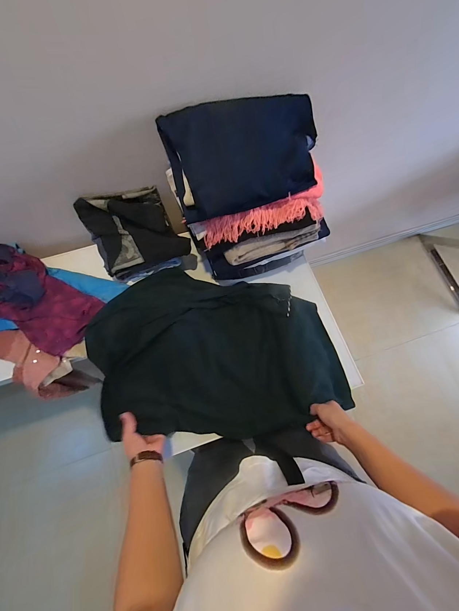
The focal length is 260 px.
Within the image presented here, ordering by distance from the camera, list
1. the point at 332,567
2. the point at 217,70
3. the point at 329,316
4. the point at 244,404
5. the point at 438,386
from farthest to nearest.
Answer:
1. the point at 438,386
2. the point at 217,70
3. the point at 329,316
4. the point at 244,404
5. the point at 332,567

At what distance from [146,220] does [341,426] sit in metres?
0.665

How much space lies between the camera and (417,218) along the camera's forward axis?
1560 mm

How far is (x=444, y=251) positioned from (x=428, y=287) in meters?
0.245

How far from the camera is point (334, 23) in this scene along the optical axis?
131.4 cm

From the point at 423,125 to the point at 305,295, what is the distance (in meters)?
1.260

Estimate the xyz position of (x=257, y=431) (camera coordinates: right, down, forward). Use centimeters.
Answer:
(7.0, 31.4, 64.9)

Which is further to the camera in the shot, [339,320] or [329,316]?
[339,320]

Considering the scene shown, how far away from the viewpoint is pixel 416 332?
1.451m

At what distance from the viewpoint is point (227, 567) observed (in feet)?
0.770

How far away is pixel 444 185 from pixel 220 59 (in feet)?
4.162

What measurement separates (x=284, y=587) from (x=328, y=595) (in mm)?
35

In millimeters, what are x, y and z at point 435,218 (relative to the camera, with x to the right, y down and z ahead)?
(1195, -506, 1508)

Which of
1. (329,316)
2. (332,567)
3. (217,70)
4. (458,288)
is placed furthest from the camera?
(458,288)

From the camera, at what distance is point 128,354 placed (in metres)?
0.683

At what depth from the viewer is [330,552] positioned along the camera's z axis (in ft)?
0.718

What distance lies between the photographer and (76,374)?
97.3 cm

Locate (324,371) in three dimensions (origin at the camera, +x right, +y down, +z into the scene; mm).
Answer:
(259, 179, 706)

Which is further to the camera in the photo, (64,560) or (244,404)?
(64,560)

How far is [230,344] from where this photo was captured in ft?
2.325

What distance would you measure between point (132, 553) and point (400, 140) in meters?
1.945

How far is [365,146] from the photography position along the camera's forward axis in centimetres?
155.2
